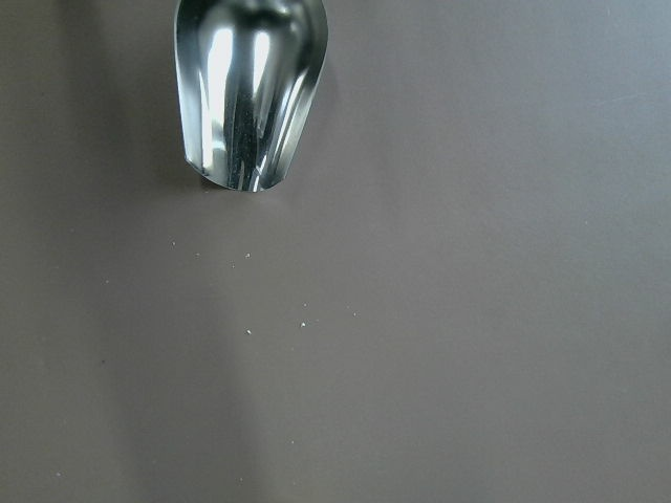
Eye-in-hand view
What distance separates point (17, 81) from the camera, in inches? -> Close to 13.3 inches.
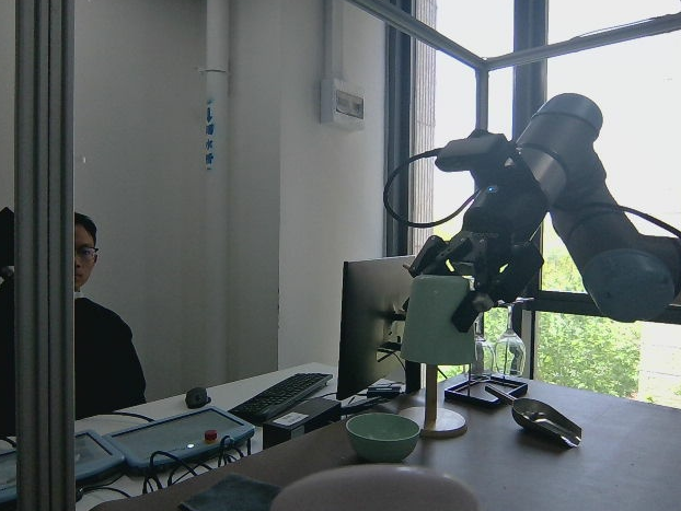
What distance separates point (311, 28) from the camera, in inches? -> Close to 106.0 inches.
